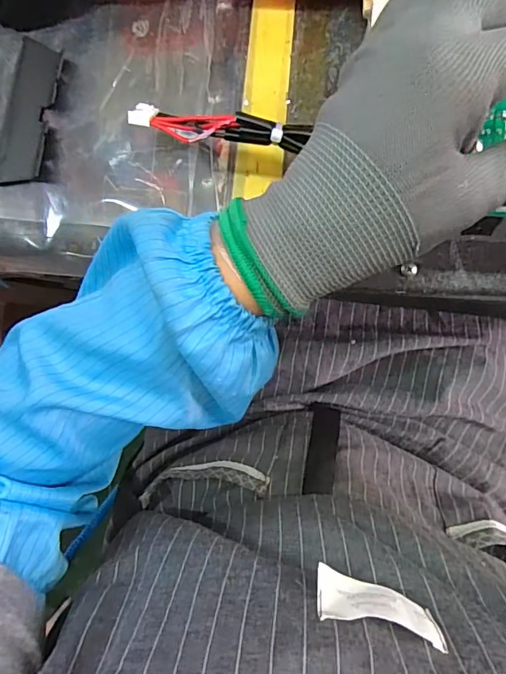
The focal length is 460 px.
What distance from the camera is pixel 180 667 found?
172mm

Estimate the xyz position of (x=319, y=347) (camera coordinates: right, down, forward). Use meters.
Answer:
(0.062, 0.010, 0.436)

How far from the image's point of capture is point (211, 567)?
0.22 metres

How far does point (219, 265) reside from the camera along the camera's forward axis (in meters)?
0.19

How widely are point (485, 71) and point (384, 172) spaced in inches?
1.72

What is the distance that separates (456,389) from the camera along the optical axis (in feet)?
1.43

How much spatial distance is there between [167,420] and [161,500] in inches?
8.27

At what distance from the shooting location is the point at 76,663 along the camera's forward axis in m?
0.20

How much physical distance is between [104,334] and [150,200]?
0.15 meters

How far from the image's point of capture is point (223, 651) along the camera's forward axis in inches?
6.81

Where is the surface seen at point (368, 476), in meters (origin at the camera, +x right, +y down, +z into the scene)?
(0.091, 0.110, 0.367)

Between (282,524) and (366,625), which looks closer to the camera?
(366,625)

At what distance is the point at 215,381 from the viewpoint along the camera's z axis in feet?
0.67

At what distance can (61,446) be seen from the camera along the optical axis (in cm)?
23.0

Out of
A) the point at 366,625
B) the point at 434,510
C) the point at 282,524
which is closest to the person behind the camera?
the point at 366,625

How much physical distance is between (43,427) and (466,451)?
1.217 ft

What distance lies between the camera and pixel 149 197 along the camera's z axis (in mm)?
325

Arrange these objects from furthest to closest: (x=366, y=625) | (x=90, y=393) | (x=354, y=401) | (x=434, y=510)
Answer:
(x=354, y=401) > (x=434, y=510) > (x=90, y=393) > (x=366, y=625)

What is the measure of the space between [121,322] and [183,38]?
0.23 m

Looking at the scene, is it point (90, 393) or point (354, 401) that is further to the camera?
point (354, 401)

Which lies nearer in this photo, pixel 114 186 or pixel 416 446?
pixel 114 186

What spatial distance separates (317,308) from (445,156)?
0.988 feet

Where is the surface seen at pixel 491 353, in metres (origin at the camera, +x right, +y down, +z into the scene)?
(0.232, 0.016, 0.453)
